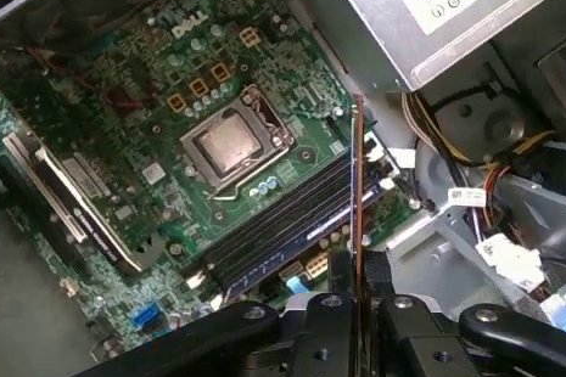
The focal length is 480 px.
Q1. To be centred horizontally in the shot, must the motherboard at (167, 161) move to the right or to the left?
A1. right

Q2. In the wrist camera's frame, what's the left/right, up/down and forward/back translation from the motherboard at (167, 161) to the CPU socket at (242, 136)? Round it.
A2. right 2 inches, up 1 inch, back 0 inches

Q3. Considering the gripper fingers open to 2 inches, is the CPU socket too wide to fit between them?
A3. yes

